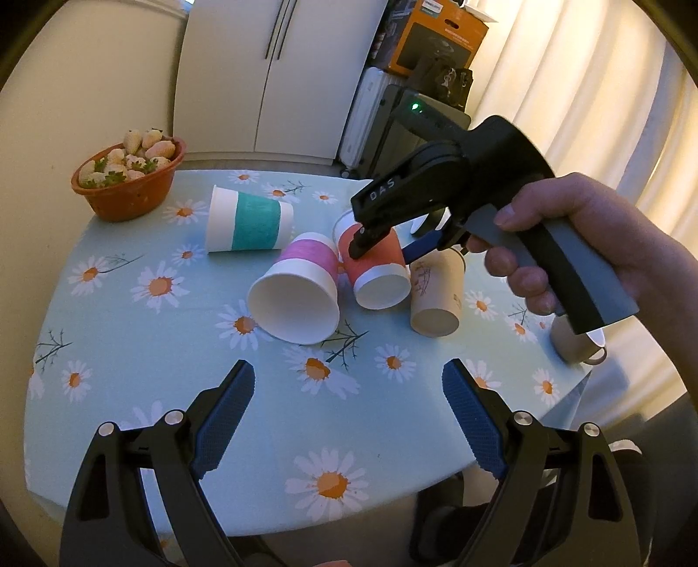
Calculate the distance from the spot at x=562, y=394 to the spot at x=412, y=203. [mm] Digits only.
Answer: 347
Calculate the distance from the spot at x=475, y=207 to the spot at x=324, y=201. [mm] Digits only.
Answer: 296
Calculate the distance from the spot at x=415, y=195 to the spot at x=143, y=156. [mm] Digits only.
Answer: 381
